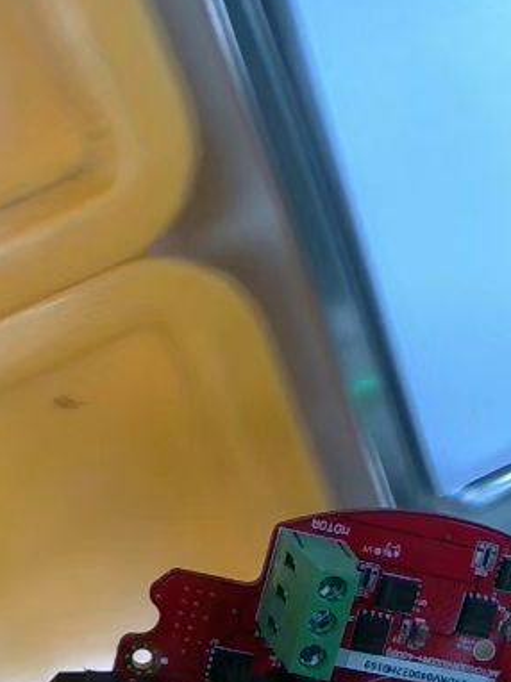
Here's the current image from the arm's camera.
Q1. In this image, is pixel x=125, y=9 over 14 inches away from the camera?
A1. No

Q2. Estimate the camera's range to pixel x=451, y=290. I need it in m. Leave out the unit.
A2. 0.248

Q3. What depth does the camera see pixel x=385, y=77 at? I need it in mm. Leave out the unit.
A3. 225

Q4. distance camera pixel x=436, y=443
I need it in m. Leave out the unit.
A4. 0.262

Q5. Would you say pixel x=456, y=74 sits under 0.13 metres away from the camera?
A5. No

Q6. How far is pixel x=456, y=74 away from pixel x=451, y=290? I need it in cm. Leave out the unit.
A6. 6.9

